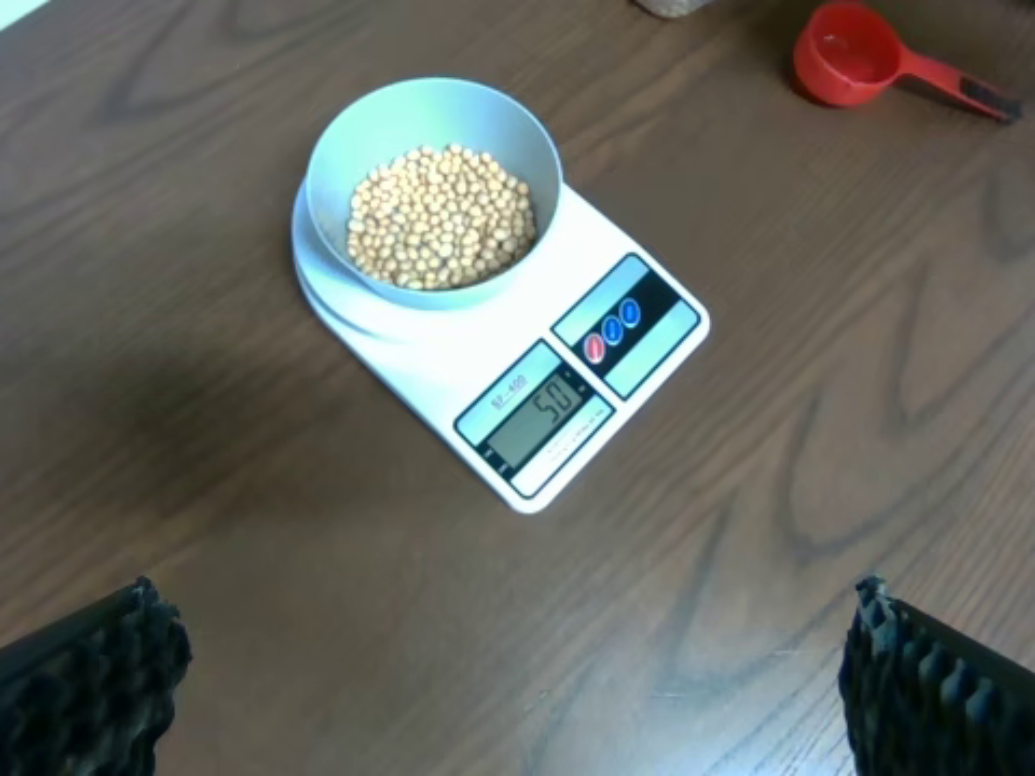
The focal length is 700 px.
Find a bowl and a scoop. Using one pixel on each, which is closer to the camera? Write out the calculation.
Bowl: at (430, 111), depth ≈ 35.4 cm
Scoop: at (854, 57), depth ≈ 44.9 cm
Compare the depths: 35.4 < 44.9
Closer: bowl
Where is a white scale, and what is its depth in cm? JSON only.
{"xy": [529, 369], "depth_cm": 36.6}
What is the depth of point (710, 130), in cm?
44.6
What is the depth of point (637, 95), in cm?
45.3
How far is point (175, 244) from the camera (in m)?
0.403
